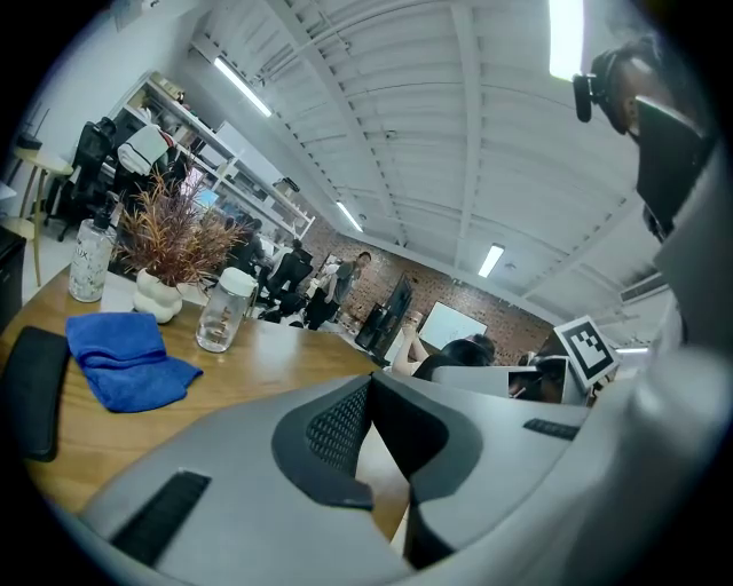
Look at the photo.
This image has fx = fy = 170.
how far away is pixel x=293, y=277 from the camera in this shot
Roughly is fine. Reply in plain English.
Pixel x=293, y=277 sits 240cm from the camera.
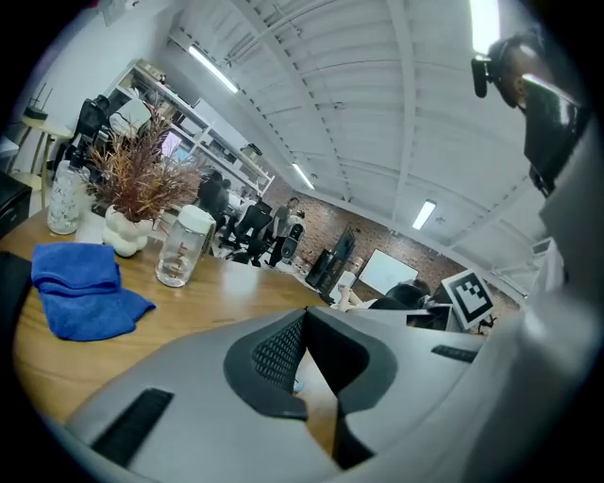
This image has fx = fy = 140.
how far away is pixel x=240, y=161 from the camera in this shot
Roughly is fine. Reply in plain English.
Pixel x=240, y=161 sits 292cm from the camera.
